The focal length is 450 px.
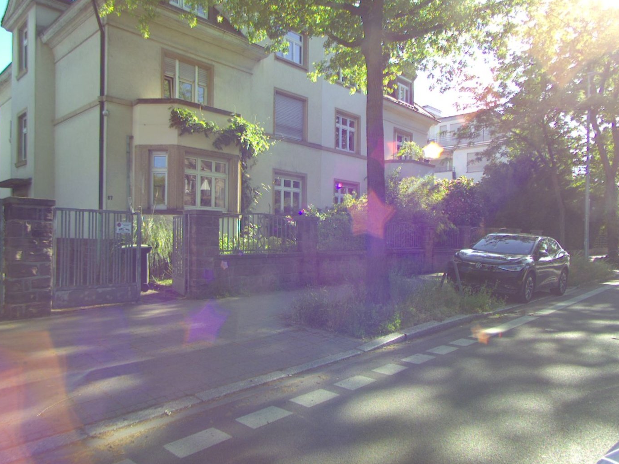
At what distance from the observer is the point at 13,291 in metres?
6.35

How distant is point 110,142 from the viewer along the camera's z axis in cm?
1259

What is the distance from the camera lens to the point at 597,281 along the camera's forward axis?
1705cm

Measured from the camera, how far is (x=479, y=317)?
8988 mm

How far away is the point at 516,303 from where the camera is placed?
10.9 meters

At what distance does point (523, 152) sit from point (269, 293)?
30.6 m

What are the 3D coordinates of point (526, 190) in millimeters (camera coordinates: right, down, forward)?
(13461, -2485, 30016)

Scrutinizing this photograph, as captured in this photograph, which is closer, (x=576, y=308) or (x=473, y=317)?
(x=473, y=317)

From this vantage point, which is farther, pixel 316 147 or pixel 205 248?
pixel 316 147

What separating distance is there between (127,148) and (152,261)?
3840 mm

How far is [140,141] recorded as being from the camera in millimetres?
12868

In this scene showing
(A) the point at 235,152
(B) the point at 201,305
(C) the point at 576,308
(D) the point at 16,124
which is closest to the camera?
(B) the point at 201,305

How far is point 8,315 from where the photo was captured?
6.38 meters

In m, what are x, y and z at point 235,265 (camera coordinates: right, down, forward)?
(-1.65, 0.72, 9.80)

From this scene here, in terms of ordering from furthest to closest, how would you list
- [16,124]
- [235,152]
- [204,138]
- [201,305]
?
1. [16,124]
2. [235,152]
3. [204,138]
4. [201,305]

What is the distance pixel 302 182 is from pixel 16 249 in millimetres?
13835

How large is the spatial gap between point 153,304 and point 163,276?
320 centimetres

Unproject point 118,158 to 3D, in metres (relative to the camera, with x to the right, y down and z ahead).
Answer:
(-5.67, -2.10, 12.78)

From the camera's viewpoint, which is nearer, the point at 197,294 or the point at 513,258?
the point at 197,294

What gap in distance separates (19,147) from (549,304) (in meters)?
18.0

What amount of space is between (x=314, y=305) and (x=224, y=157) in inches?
324

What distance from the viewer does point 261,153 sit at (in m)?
17.3

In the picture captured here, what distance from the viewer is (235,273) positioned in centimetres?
980
